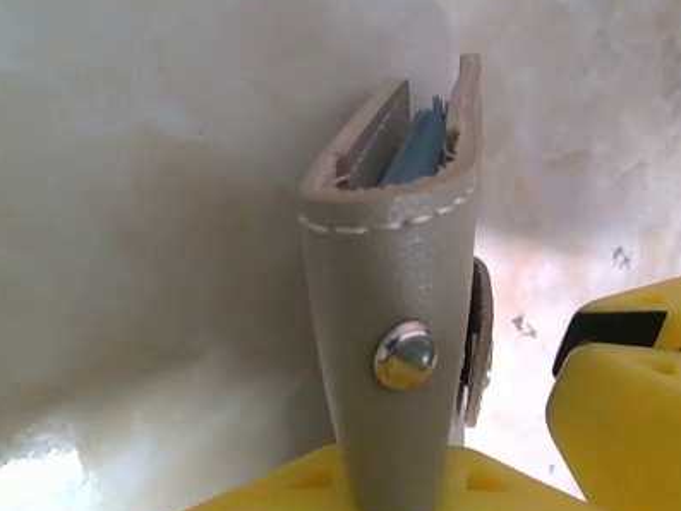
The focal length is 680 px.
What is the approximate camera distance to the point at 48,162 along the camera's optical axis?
0.304 feet

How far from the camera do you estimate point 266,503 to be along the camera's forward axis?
0.075m

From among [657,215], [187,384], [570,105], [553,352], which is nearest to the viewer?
[187,384]

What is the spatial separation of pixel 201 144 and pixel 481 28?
7.1 centimetres

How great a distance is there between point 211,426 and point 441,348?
0.068 m

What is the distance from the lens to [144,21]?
0.316ft

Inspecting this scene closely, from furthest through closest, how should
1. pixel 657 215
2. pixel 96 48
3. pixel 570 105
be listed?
pixel 657 215
pixel 570 105
pixel 96 48

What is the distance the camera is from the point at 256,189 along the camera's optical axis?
0.115 meters

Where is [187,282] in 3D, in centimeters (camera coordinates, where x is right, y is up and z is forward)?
(-2.4, -0.4, 11.1)

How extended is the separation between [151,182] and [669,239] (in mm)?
197

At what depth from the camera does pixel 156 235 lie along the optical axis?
105mm

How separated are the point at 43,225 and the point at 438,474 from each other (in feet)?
0.202

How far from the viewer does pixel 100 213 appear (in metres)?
0.099

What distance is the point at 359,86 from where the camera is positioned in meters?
0.125

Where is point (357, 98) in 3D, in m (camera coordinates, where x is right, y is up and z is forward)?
(0.003, 0.029, 0.125)

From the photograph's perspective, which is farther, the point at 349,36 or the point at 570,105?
the point at 570,105

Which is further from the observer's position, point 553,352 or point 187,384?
point 553,352

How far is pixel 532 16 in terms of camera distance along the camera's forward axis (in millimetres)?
153

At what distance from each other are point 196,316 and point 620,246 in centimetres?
14.9

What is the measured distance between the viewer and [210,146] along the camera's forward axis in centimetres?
10.8

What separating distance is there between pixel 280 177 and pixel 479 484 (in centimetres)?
6.2

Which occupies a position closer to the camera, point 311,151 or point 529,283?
point 311,151

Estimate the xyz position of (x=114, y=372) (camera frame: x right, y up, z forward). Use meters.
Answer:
(-0.034, -0.018, 0.106)
